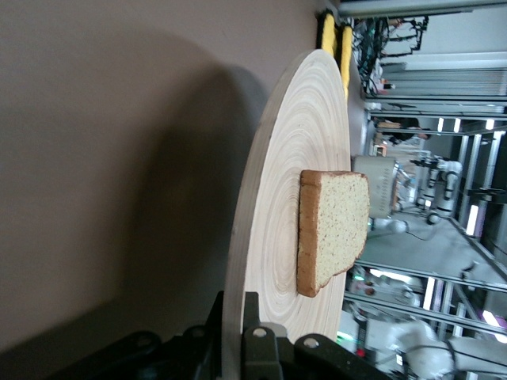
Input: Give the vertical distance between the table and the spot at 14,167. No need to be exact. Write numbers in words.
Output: Zero inches
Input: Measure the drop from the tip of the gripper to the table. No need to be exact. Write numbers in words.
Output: Two inches
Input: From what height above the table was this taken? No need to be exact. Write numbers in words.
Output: Four inches
